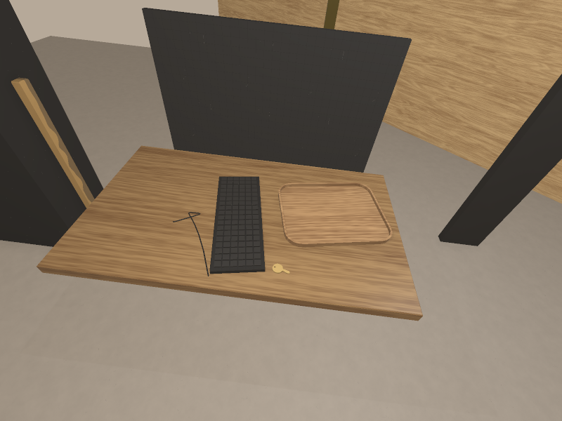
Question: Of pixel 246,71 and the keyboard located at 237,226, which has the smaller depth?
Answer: The keyboard located at 237,226.

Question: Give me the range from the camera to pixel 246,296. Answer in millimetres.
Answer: ~629 millimeters.

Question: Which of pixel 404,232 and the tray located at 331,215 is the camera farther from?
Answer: Pixel 404,232.

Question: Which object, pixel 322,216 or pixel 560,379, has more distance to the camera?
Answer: Pixel 560,379.

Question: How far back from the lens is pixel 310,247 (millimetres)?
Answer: ~724 millimeters.

